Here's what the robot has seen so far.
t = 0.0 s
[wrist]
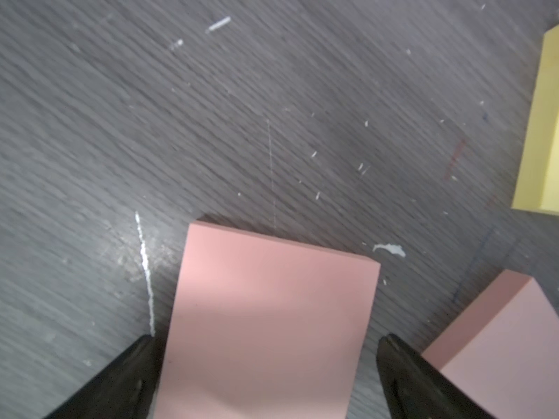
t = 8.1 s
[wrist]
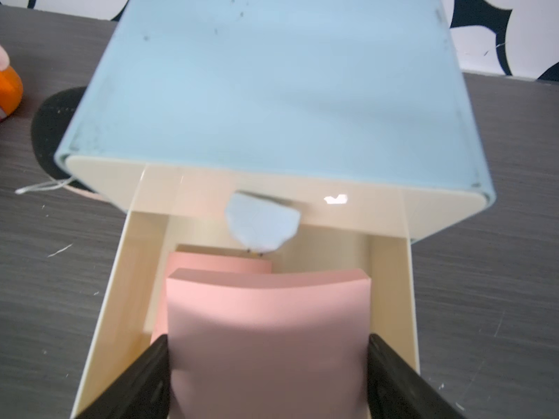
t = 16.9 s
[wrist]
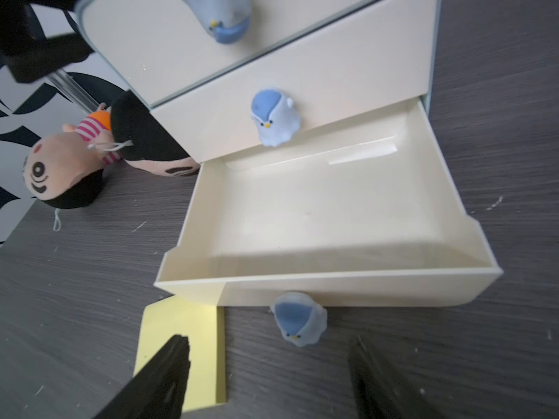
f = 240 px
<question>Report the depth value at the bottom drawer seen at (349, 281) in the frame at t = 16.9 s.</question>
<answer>Roughly 0.109 meters.</answer>
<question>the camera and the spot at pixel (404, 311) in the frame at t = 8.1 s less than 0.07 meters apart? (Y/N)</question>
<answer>N.</answer>
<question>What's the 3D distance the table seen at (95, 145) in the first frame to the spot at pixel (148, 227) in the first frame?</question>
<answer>Roughly 0.033 meters.</answer>
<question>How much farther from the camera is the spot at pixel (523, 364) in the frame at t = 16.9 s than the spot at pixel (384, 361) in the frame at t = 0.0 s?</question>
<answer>0.021 meters.</answer>
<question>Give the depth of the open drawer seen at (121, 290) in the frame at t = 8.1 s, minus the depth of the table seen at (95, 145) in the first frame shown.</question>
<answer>0.046 meters.</answer>
